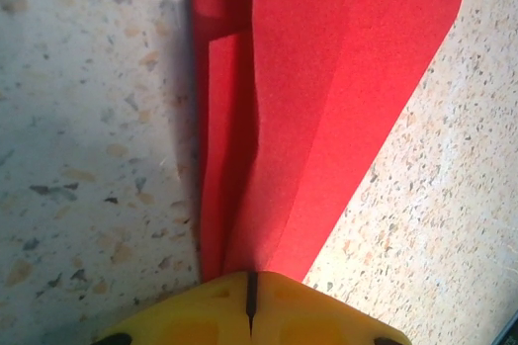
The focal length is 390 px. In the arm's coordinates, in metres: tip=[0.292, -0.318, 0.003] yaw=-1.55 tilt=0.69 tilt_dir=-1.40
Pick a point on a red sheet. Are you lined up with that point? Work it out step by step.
Red sheet: pixel (323, 13)
Spot straight below the gripper: (246, 288)
Error right in the picture ≈ 0.021 m
Error up in the picture ≈ 0.064 m
Picture right, in the arm's axes = (cos(yaw), sin(yaw)) = (cos(-1.55), sin(-1.55)) = (0.021, -1.000)
Picture up, in the arm's axes = (-sin(yaw), cos(yaw)) = (1.000, 0.021)
Move = error right × picture right + error up × picture up = 0.021 × (0.021, -1.000) + 0.064 × (1.000, 0.021) = (0.064, -0.020) m
Goal = tip + move = (0.292, -0.318) + (0.064, -0.020) = (0.356, -0.338) m
Distance to move = √(0.064² + (-0.020)²) = 0.067 m
Lined up (within 0.02 m)? 0.067 ≥ 0.02, so no
